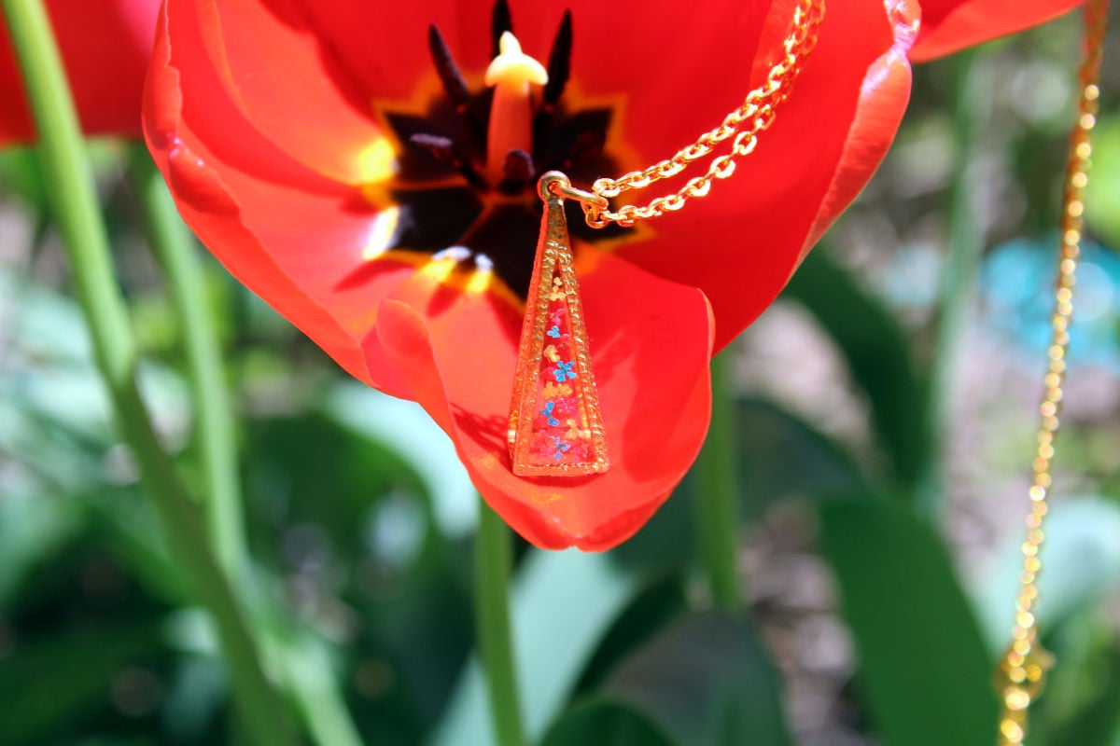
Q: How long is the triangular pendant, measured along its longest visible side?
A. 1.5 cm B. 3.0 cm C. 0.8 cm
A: B
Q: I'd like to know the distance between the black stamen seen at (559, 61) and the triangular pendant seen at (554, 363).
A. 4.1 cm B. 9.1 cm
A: A
